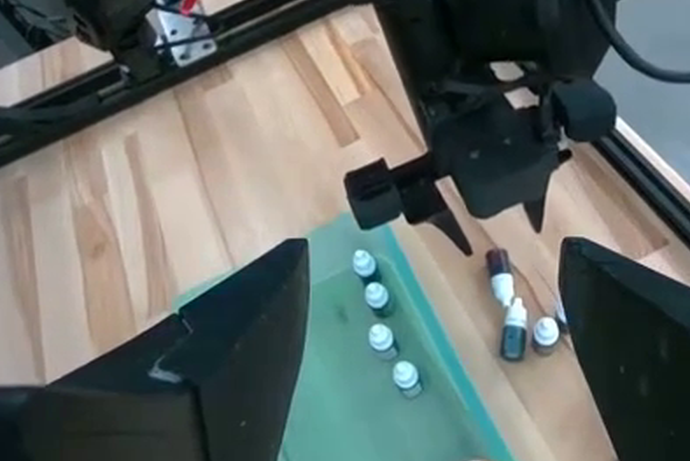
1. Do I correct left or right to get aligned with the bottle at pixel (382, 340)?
left
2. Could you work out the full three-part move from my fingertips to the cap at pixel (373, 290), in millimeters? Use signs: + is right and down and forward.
(-26, 191, 294)
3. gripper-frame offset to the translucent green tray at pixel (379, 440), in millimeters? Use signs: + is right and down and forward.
(-21, 282, 231)
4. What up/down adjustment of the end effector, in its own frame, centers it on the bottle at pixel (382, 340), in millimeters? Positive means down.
214
